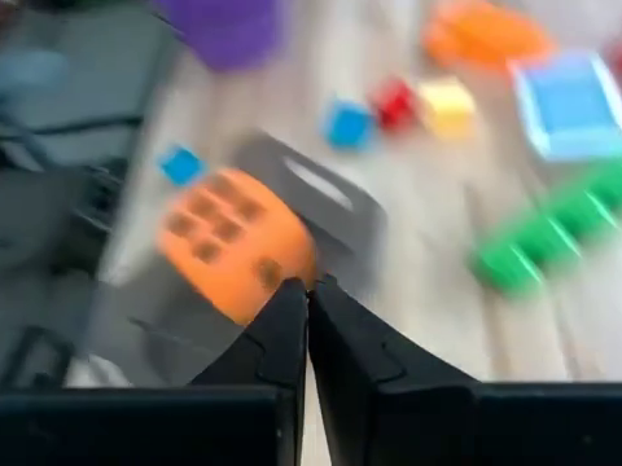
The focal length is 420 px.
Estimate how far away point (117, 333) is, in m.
0.36
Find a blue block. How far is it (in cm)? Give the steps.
Position in the image: (184, 167)
Edge pixels: (170, 178), (194, 154)
Span in the image = √((194 - 170)² + (178 - 154)²) = 34 px
Actual span ≈ 3.4 cm
Depth = focal length × actual span / span in the image = 420 × 3.4 / 34 = 42.0 cm
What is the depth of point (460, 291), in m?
0.29
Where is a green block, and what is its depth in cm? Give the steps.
Position in the image: (535, 245)
Edge pixels: (543, 202), (578, 250)
Span in the image = √((578 - 543)² + (250 - 202)²) = 59 px
Actual span ≈ 3.7 cm
Depth = focal length × actual span / span in the image = 420 × 3.7 / 59 = 26.3 cm
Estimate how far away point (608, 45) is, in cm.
35.7
